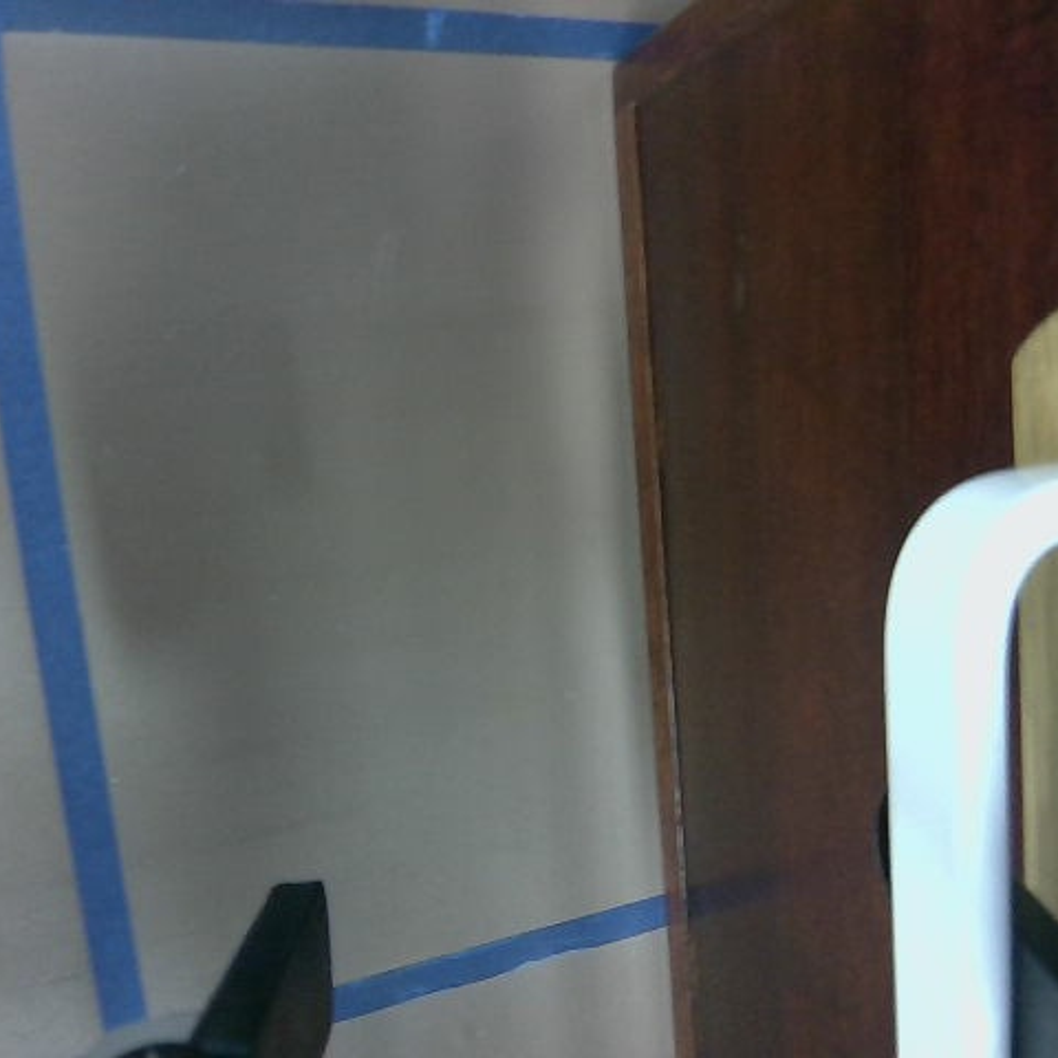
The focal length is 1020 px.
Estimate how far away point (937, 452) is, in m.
0.173
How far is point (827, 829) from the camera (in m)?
0.216
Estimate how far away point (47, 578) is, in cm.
22.7
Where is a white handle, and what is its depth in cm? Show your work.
Position in the image: (975, 545)
Opposite edges: (897, 1014), (1047, 468)
Size in the image = √((1047 − 897)² + (1014 − 468)²) = 566 px
Physical size ≈ 7.3 cm
Distance from the camera = focal length × physical size / size in the image = 1020 × 7.3 / 566 = 13.2 cm
